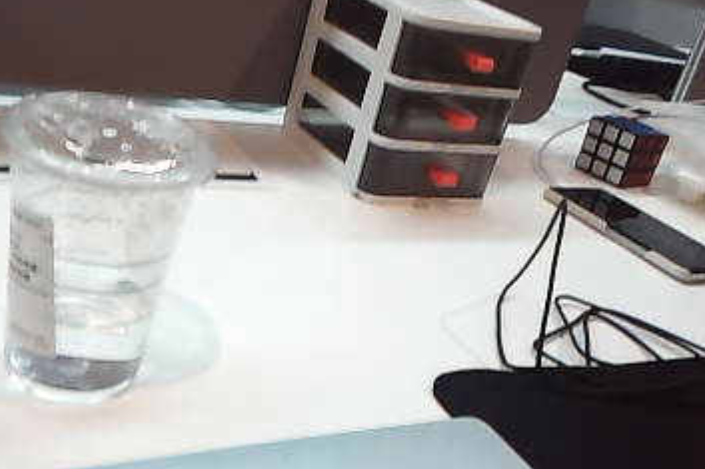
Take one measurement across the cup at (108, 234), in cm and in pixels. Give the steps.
Physical size ≈ 13.9 cm
Endpoints: (108, 96), (108, 396)
Size in pixels = 396 − 96 = 300 px
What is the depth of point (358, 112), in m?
0.739
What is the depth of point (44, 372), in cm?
40.8
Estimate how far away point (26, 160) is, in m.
0.368
